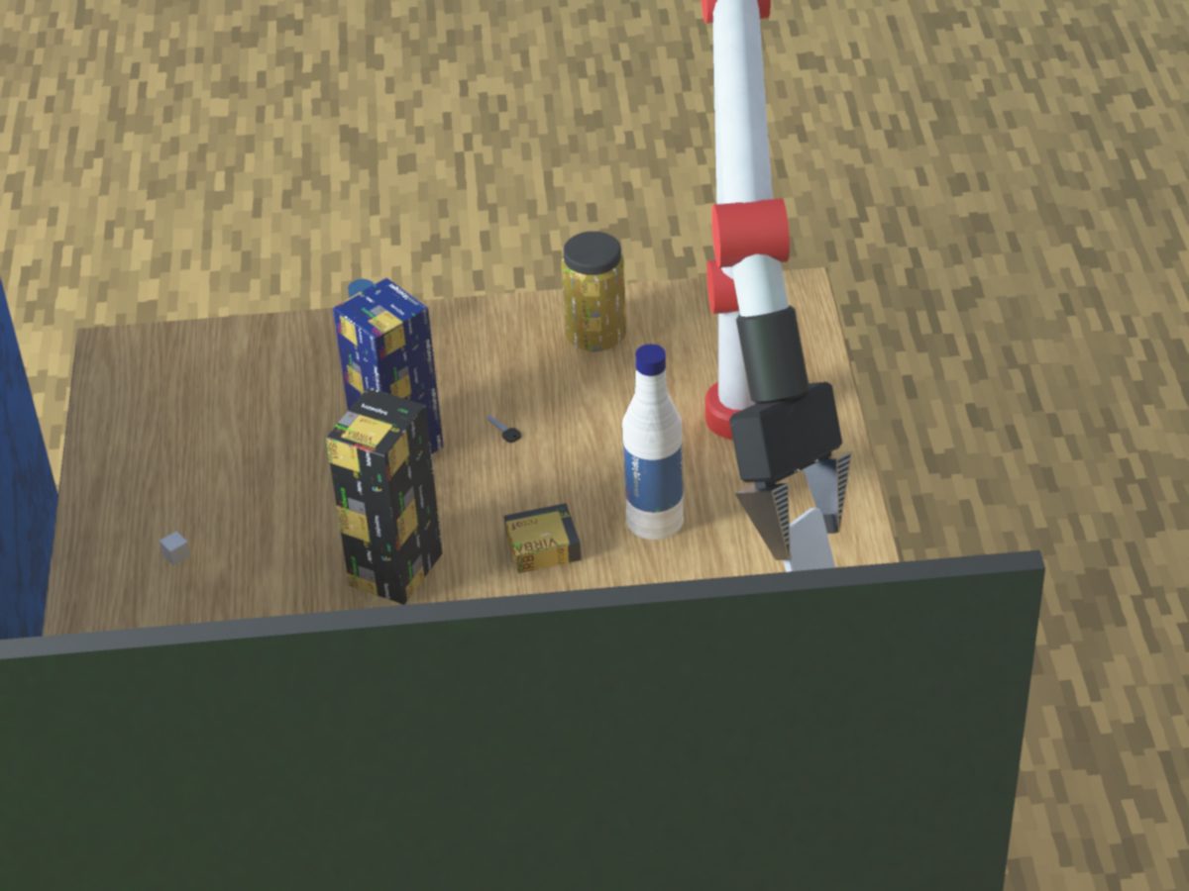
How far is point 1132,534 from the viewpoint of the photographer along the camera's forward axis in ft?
11.801

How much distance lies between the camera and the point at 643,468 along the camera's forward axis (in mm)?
2425

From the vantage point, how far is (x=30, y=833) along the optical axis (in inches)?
76.49

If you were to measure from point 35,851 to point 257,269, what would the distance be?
227.9 centimetres

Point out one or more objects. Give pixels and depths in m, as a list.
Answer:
- key (506, 432): 2.617 m

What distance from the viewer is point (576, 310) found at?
2.675 meters

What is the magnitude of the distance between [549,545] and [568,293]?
34.9cm

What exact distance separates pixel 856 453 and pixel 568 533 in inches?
13.35

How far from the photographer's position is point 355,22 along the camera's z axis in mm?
4705

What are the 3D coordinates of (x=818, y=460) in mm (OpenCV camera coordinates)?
(203, 14, 2162)

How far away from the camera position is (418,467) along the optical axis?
2.372 meters

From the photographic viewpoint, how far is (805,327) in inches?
107.63

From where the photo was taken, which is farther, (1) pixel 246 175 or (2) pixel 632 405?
(1) pixel 246 175

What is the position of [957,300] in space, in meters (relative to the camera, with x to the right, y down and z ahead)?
(0.610, -0.244, 4.013)

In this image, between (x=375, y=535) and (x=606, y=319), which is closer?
(x=375, y=535)

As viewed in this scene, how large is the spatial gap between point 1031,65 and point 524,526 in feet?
7.755

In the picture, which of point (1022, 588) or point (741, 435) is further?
point (741, 435)

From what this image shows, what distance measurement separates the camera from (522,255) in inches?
163.16
